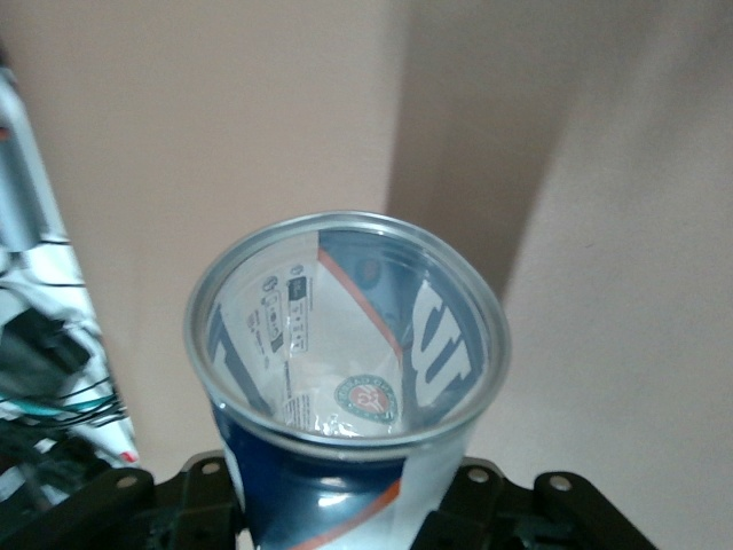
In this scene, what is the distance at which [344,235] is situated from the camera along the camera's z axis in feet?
0.43

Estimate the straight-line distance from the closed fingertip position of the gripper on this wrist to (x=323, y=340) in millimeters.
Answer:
47

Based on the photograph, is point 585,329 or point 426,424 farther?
point 585,329

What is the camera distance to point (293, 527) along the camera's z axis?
0.10 metres

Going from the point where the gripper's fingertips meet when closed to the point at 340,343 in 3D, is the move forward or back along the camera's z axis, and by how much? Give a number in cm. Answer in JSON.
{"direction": "back", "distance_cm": 1.8}

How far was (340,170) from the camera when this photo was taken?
0.772 ft

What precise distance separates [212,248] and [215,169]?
61 millimetres

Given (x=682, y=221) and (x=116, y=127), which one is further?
(x=116, y=127)

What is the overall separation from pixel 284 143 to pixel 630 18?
0.16 meters

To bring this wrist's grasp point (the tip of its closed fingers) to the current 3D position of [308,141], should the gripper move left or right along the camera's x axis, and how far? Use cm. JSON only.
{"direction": "left", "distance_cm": 2.2}

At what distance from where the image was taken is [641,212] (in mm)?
195

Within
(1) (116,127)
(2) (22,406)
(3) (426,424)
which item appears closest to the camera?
(3) (426,424)

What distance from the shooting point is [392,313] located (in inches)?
5.55

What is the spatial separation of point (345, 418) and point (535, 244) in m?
0.13

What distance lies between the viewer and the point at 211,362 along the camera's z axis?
0.10m

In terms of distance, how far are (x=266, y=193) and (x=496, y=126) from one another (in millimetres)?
135

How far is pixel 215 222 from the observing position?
0.29 meters

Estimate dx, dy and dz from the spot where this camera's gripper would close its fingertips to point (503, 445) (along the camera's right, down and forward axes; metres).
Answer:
(0.105, 0.055, 0.148)

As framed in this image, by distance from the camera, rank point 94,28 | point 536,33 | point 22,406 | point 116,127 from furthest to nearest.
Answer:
1. point 22,406
2. point 116,127
3. point 94,28
4. point 536,33

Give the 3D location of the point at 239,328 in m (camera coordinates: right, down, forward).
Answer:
(-0.036, 0.013, 0.124)

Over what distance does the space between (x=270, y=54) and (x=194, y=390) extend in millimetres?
322

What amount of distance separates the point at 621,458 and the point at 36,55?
17.18 inches

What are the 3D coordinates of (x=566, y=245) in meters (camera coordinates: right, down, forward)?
(0.096, -0.017, 0.216)

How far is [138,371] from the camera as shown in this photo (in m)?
0.44

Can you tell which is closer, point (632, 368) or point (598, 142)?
point (598, 142)

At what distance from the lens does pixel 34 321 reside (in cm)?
45.0

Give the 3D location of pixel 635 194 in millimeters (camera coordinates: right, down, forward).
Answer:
(115, -37, 192)
